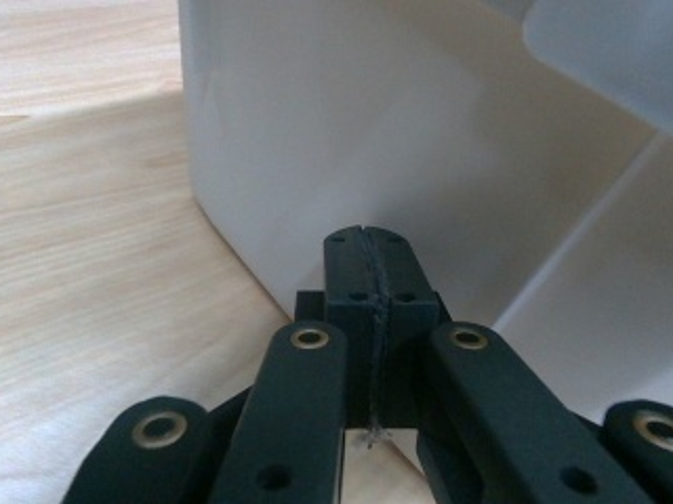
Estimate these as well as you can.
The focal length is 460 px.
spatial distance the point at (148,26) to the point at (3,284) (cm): 20.3
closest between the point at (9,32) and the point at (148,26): point at (9,32)
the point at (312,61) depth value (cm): 9.5
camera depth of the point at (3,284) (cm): 14.5
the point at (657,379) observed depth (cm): 7.6
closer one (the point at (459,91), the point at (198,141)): point at (459,91)
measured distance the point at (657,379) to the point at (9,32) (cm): 31.7
